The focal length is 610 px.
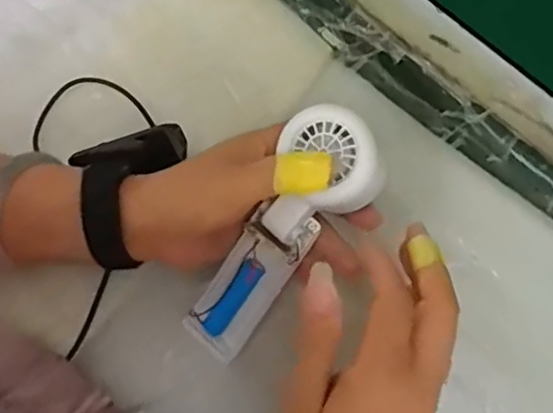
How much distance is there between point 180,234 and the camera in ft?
1.13

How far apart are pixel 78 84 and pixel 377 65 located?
0.736 feet

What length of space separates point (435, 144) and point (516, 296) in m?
0.12

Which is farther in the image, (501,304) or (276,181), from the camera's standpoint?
(501,304)

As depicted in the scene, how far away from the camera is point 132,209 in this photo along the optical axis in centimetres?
34.7

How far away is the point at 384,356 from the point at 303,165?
10.1 centimetres

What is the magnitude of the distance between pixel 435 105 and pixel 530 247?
0.12 m

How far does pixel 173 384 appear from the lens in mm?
416

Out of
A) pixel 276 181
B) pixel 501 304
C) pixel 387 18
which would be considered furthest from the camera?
pixel 387 18

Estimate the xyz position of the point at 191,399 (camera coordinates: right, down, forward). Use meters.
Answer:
(-0.053, 0.119, 0.414)

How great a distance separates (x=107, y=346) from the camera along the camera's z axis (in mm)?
416

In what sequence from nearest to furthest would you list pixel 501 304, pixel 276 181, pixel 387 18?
pixel 276 181 < pixel 501 304 < pixel 387 18

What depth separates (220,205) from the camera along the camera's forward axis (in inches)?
13.17

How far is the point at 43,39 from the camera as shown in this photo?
0.46 m

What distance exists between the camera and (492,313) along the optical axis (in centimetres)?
41.0

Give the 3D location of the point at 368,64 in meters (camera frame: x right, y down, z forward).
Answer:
(0.071, -0.110, 0.451)

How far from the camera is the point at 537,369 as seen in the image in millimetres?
404

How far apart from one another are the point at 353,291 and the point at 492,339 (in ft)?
0.40

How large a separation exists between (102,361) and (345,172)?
205mm

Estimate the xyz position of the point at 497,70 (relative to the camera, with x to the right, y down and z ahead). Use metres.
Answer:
(0.171, -0.106, 0.448)

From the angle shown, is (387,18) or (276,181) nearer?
(276,181)

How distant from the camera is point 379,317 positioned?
11.91 inches
